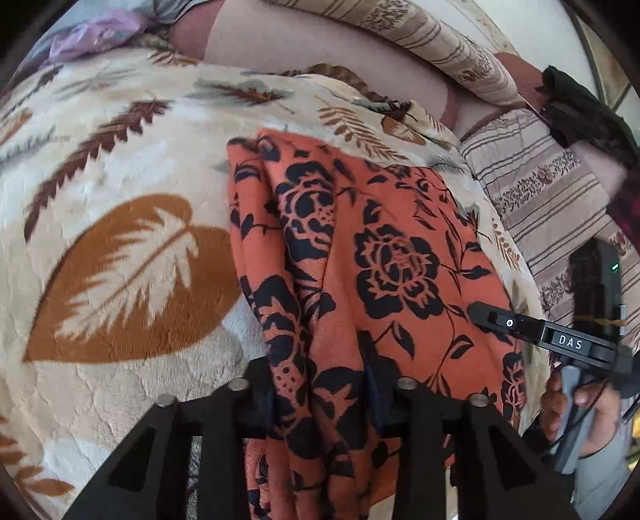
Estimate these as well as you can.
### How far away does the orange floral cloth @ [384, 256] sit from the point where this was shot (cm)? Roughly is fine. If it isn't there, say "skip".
14 cm

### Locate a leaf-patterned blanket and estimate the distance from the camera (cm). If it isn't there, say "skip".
[120, 260], 12 cm

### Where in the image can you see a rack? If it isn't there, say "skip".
skip

